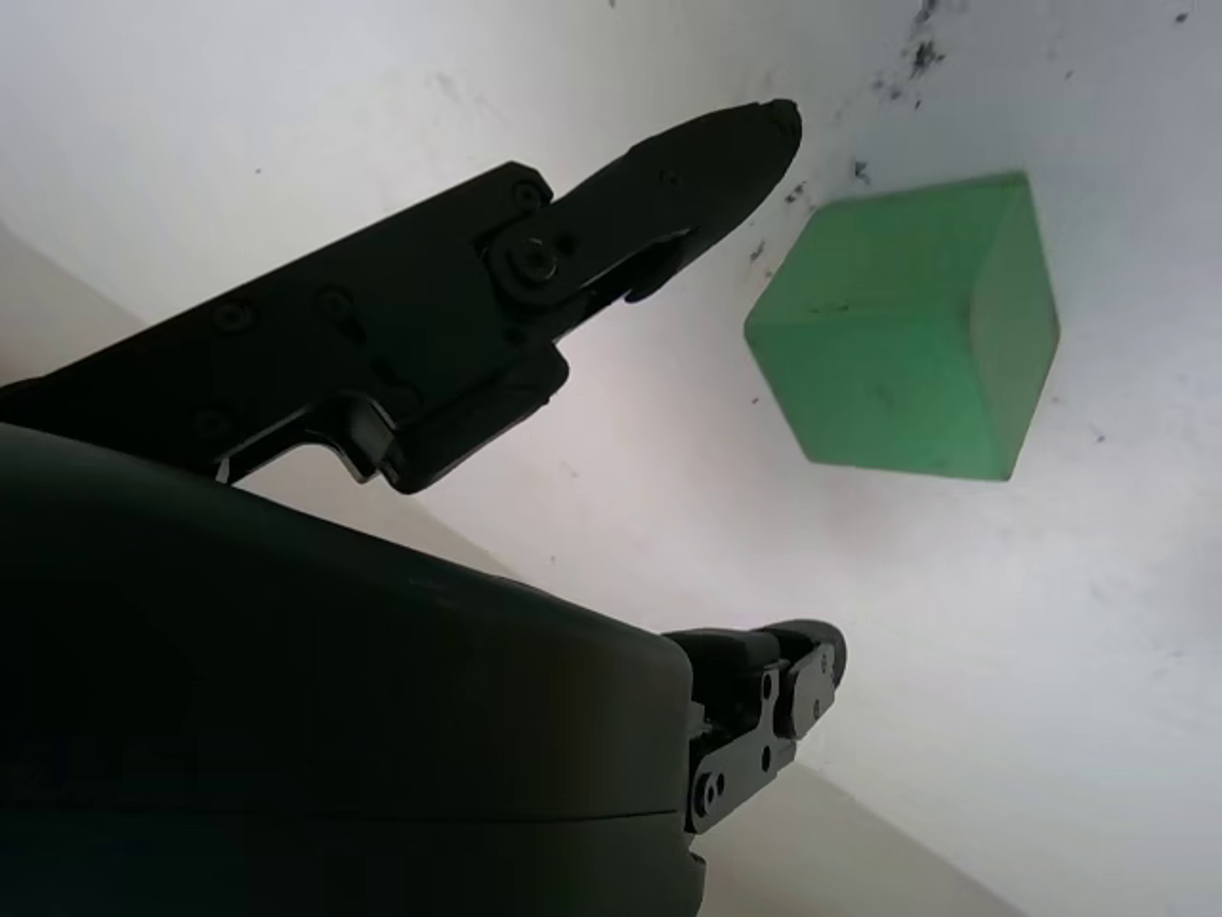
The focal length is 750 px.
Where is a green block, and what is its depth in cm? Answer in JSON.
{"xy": [902, 348], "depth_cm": 14.8}
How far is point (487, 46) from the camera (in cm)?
20.7
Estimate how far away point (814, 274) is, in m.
0.17
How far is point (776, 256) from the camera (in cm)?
21.1
